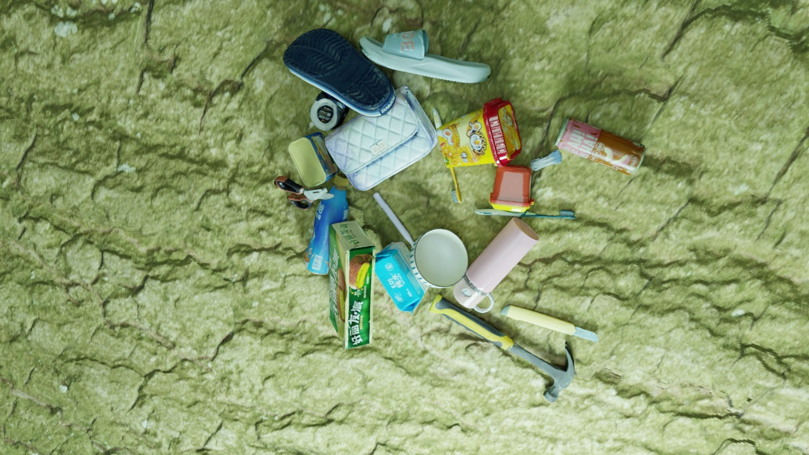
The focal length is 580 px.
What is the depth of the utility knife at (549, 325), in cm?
116.4
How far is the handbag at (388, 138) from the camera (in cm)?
111.3
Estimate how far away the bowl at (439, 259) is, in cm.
115.0
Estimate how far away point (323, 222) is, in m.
1.16
